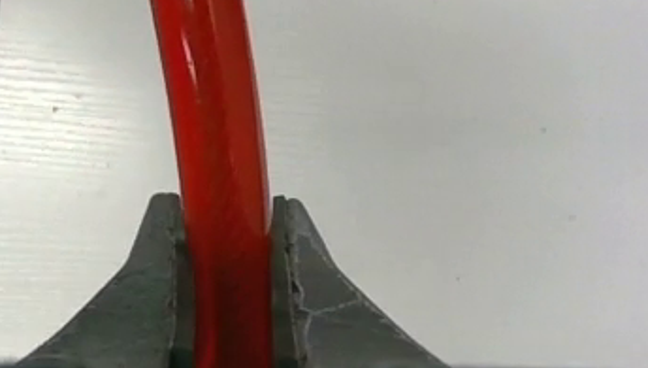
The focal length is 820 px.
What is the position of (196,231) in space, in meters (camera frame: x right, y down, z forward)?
(-0.018, 0.006, 0.114)

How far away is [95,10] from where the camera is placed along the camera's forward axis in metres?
0.383

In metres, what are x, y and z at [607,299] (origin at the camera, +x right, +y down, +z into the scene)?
(0.131, 0.053, 0.400)

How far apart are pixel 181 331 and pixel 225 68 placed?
0.127 feet

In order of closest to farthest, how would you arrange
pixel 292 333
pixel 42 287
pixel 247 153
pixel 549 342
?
pixel 292 333 < pixel 247 153 < pixel 42 287 < pixel 549 342

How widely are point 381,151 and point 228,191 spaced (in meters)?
0.285

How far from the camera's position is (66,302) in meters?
0.365

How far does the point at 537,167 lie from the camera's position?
0.403 m

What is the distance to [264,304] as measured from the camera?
0.116m

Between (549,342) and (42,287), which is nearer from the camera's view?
(42,287)

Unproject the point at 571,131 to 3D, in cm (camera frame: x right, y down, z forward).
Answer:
(11.9, -2.7, 40.8)

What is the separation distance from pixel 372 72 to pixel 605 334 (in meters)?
0.163

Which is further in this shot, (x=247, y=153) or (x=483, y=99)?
(x=483, y=99)

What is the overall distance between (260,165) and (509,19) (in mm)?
322

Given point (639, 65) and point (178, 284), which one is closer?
point (178, 284)

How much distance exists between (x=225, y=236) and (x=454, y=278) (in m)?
0.290

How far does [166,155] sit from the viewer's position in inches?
14.94

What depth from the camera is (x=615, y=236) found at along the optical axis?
404mm

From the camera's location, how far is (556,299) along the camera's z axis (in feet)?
1.300

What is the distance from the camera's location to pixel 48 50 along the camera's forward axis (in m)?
0.378

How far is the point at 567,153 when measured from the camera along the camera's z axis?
406 mm

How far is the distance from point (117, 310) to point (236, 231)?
0.025m

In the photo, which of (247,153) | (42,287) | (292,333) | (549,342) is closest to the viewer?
(292,333)
